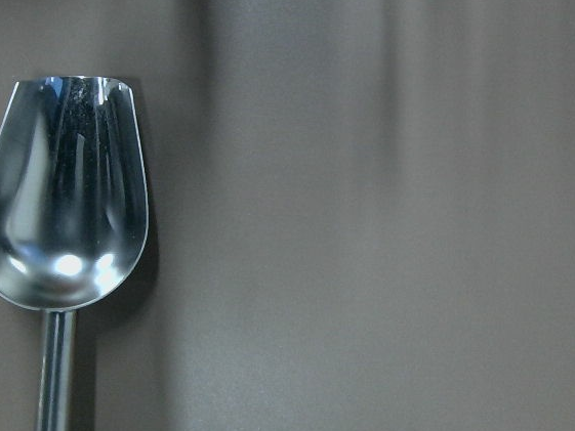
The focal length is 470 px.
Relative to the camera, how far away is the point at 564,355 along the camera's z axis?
339 millimetres

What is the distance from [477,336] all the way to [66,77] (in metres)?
0.317

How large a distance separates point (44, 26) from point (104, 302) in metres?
0.182

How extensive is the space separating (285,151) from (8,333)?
0.214 meters

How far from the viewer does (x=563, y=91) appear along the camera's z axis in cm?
33.3

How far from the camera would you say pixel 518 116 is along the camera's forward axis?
330 mm

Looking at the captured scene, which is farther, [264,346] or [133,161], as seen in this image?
[264,346]

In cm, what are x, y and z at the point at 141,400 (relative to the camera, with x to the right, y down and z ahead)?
(-9.5, 12.1, 31.1)

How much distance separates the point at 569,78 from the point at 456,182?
0.109 m

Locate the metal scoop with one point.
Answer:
(60, 208)

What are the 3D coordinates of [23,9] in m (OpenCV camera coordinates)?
(-0.169, -0.132, 0.295)

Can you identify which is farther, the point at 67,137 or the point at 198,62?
the point at 198,62

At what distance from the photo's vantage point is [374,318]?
325 millimetres

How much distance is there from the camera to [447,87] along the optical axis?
324mm

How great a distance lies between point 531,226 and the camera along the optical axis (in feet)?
1.094

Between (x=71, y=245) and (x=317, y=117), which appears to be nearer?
(x=71, y=245)

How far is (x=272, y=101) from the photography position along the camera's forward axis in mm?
313

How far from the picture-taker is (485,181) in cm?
32.9
